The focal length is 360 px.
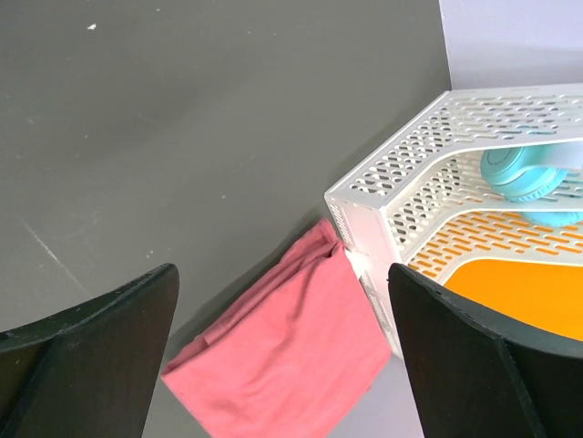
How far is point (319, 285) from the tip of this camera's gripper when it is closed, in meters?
0.22

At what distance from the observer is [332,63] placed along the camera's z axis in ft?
1.26

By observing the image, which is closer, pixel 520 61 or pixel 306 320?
pixel 306 320

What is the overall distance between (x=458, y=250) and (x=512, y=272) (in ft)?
0.23

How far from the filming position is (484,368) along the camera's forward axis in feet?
0.25

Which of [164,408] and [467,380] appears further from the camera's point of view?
[164,408]

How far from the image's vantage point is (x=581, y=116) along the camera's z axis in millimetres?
344

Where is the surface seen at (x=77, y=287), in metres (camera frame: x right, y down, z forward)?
(-0.176, 0.054, 0.291)

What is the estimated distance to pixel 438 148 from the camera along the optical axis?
0.40m

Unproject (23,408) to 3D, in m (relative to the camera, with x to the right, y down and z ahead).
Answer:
(-0.047, 0.032, 0.062)

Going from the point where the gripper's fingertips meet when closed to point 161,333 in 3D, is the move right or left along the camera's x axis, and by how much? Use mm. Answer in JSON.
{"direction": "left", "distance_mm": 43}

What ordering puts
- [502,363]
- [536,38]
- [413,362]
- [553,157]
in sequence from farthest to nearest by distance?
[536,38], [553,157], [413,362], [502,363]

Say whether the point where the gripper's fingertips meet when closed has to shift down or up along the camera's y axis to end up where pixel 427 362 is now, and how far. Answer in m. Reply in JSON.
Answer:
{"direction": "down", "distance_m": 0.023}

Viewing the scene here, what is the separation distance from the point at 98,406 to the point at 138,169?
24.3cm

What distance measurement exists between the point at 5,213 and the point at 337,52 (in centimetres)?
33.6

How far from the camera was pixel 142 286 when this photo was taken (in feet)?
0.37

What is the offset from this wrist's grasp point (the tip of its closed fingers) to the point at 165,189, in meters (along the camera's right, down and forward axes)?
(-0.107, -0.049, 0.164)

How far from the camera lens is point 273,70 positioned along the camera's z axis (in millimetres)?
346

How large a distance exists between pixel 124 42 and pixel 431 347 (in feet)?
0.96

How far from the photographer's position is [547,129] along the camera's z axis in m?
0.35

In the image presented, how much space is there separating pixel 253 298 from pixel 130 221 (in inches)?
5.35

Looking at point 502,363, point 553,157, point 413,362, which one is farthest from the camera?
point 553,157

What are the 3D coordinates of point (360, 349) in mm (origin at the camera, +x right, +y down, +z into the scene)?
(85, 159, 442)

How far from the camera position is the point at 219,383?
342 millimetres

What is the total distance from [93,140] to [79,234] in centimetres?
7.6

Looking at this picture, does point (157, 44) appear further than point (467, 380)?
Yes

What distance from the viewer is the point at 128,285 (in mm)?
114
